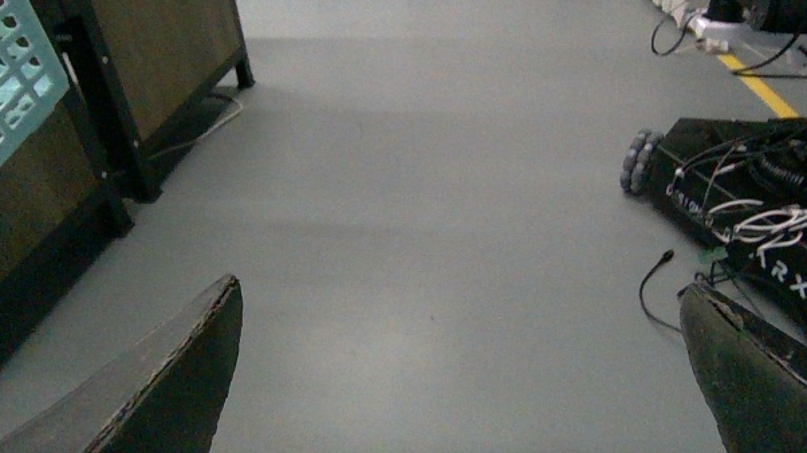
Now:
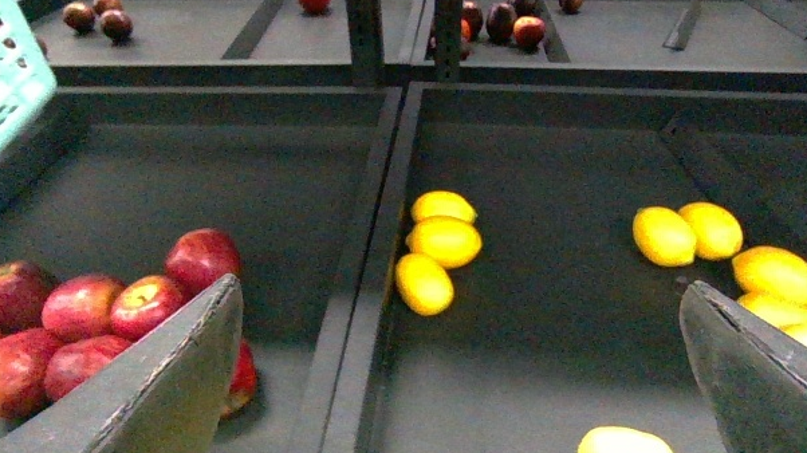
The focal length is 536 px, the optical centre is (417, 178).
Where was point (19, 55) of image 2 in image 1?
[31, 54]
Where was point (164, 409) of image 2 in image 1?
on the gripper
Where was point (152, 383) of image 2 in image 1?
on the gripper
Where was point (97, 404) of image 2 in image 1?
on the gripper
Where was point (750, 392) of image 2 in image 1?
on the gripper
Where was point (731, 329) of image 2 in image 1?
on the gripper
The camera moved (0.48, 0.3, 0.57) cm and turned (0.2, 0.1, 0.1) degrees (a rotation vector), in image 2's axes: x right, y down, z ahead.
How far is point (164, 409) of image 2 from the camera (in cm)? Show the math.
In image 1: it moves with the camera, so can't triangulate
Depth by eye ≈ 7.3 cm
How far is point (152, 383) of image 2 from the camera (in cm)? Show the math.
In image 1: it moves with the camera, so can't triangulate
Depth by eye ≈ 7.1 cm
